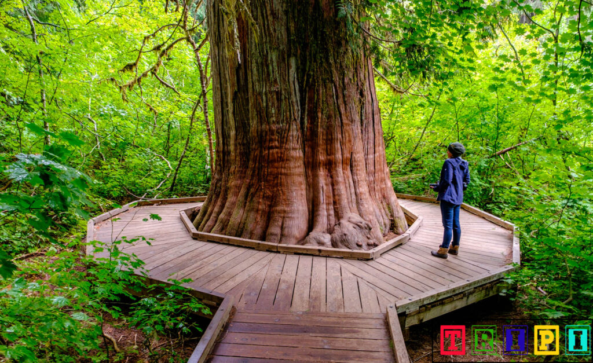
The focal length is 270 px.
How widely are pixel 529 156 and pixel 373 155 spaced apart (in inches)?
168

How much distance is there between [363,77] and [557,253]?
3365 mm

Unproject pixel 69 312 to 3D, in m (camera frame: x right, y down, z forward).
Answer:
(-2.30, 1.33, 2.73)

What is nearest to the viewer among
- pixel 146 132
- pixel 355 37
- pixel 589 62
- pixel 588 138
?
pixel 589 62

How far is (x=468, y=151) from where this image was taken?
6758 millimetres

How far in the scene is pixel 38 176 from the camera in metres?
1.31

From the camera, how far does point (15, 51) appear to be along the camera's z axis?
561 cm

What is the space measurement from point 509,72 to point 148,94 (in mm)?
11096

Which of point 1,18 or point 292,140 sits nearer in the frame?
point 292,140

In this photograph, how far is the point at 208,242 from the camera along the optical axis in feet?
13.8

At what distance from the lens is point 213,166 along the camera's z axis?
23.7ft

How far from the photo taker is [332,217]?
13.1 feet

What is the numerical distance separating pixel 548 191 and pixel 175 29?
682 cm

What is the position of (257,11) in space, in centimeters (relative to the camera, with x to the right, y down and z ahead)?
(-59, -254, 402)

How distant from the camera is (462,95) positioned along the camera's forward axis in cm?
653

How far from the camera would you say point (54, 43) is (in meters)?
5.16

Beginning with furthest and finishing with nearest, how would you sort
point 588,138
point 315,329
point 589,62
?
point 588,138 → point 589,62 → point 315,329

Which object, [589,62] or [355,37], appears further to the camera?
[355,37]

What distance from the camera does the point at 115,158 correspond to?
307 inches

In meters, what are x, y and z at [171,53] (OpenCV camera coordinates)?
(-4.18, -4.29, 9.00)

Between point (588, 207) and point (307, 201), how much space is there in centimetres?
321

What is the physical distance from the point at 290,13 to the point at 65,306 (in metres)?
4.46

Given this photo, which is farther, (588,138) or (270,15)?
(588,138)
